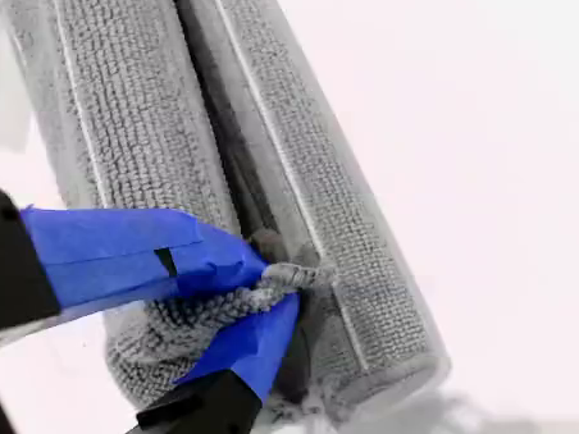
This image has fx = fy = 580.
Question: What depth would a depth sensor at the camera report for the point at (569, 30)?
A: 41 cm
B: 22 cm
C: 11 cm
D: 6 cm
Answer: C

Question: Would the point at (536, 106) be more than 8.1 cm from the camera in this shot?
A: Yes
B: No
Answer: A

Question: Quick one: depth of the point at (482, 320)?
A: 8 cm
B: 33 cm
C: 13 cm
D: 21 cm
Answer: C

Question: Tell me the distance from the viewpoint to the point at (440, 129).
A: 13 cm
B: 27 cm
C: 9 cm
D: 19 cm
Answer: A

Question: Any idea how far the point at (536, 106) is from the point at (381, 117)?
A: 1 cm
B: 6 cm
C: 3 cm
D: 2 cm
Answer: C

